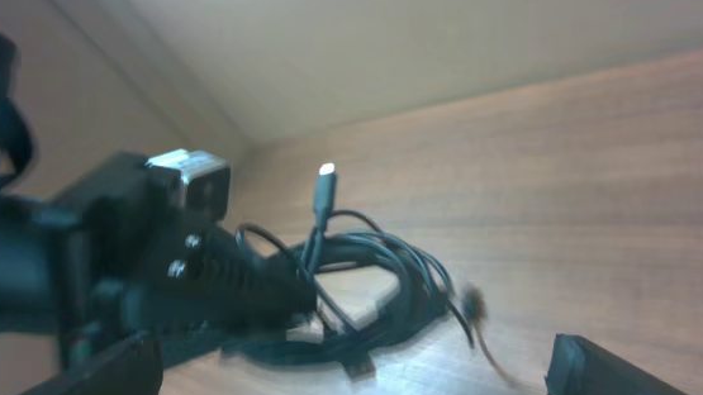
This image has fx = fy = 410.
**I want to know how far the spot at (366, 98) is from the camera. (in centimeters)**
70.5

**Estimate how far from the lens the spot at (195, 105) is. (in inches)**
35.3

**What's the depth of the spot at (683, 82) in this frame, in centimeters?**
39.1

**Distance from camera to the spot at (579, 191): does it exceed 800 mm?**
nope

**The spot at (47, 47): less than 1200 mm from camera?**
yep

